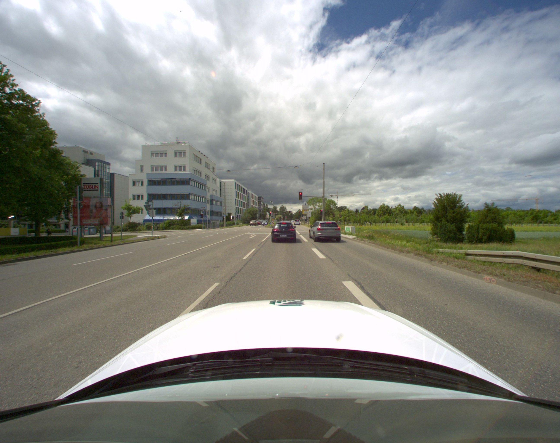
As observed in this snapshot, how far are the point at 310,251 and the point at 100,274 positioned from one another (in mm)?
8040

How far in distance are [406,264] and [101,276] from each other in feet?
31.0

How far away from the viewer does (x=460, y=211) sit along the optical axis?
20.7 m

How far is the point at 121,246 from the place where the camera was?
544 inches

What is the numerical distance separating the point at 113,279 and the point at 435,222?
26351mm

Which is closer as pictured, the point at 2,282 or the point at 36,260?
the point at 2,282

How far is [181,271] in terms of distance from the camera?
6.43m

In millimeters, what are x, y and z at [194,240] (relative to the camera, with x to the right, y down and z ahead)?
(-7350, 1631, 17128)

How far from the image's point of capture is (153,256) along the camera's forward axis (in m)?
9.33

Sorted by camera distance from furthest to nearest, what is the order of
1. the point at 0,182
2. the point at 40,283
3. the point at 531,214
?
the point at 531,214 > the point at 0,182 > the point at 40,283

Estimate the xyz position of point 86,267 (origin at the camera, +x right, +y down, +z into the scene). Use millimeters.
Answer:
(-6986, 1641, 7397)

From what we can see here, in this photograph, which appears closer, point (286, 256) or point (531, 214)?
point (286, 256)

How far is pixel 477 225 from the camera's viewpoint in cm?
1955

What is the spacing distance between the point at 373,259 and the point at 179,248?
10.1 meters

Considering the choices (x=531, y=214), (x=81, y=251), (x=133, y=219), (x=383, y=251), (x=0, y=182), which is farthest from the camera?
(x=531, y=214)

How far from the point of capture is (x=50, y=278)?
19.4 feet

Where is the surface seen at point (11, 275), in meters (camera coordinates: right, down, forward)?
(-8.50, 1.69, 6.52)

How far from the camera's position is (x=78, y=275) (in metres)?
6.22

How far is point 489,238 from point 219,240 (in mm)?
24251

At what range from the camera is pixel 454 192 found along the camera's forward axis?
71.4 feet

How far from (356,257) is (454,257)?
3067mm

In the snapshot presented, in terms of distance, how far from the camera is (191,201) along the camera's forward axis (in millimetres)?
53595

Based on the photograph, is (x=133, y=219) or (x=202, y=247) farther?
(x=133, y=219)
